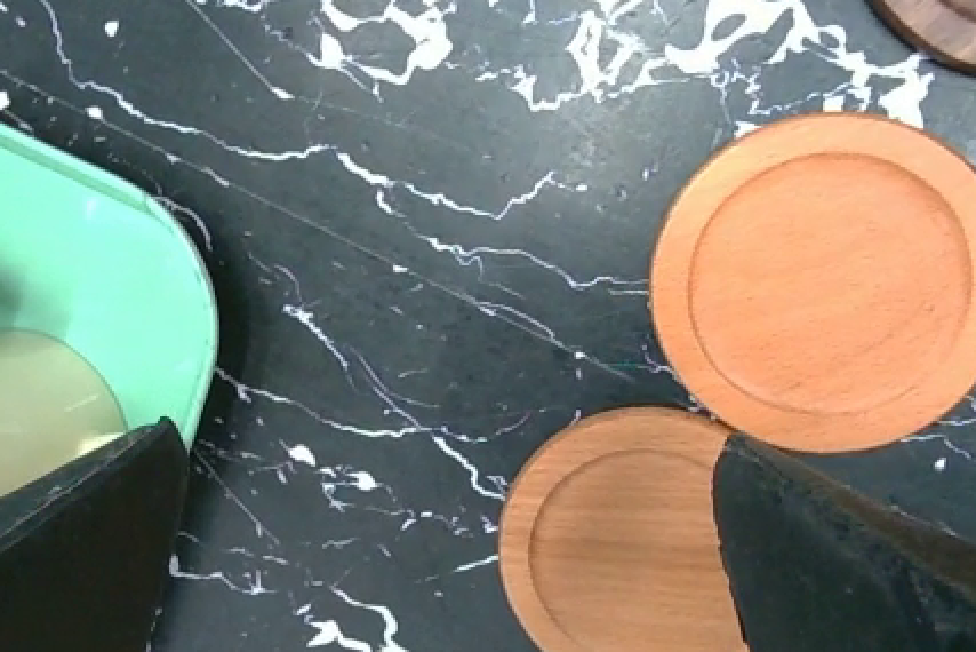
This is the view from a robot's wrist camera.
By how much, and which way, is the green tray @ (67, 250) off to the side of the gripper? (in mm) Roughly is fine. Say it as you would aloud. Left: one hundred twenty-six millimetres.
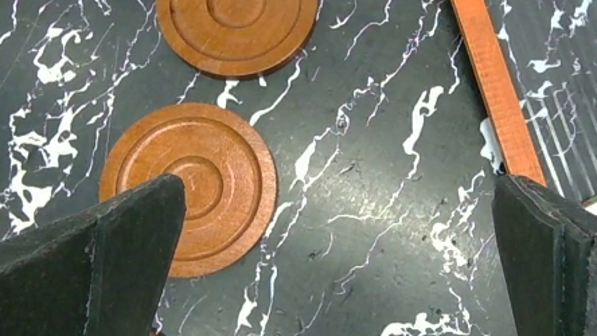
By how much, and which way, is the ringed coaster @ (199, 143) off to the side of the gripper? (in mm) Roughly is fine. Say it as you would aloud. Left: ninety-seven millimetres.
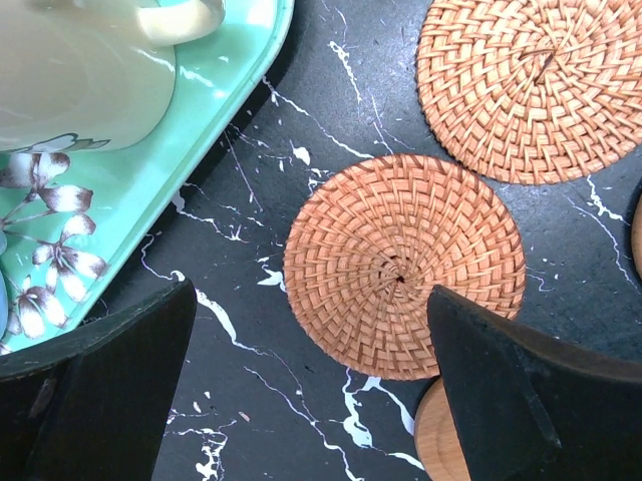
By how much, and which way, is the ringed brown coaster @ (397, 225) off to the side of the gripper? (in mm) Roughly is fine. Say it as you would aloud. Right: thirty-six millimetres.
